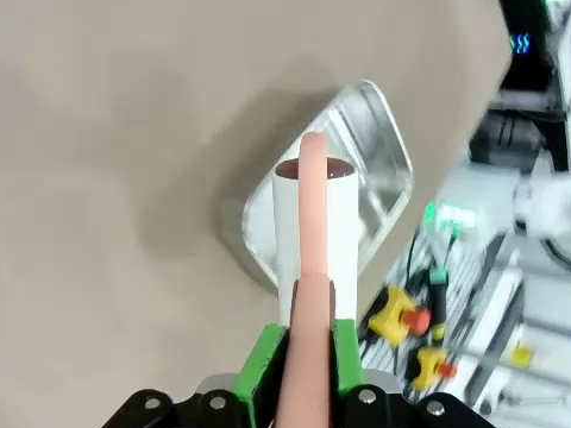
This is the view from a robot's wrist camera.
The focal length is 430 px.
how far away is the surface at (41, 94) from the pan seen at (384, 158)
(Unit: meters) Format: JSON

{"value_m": 0.305}

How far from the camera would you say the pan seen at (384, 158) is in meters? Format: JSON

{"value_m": 0.409}

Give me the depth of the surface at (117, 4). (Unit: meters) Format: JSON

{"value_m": 0.252}

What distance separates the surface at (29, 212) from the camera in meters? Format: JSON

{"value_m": 0.234}

